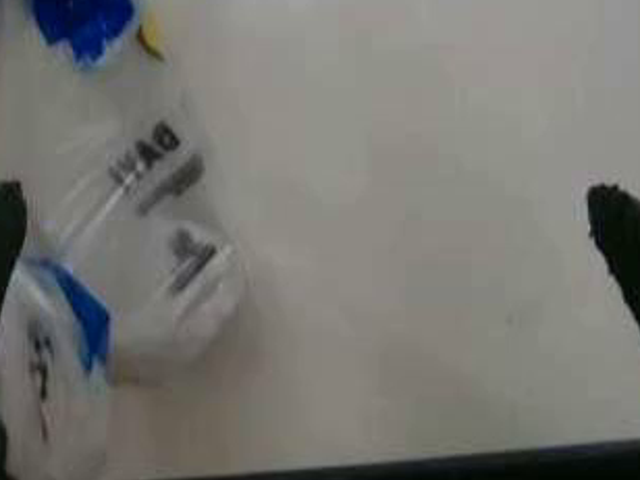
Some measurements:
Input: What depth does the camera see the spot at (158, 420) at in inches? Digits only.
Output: 23.6
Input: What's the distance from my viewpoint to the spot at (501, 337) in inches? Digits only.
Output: 22.6
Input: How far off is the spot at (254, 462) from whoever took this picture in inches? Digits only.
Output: 24.3
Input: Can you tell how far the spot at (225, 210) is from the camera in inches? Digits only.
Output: 20.5
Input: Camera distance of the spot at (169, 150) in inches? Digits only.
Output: 19.0
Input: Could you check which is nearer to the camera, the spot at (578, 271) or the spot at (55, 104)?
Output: spot at (55, 104)
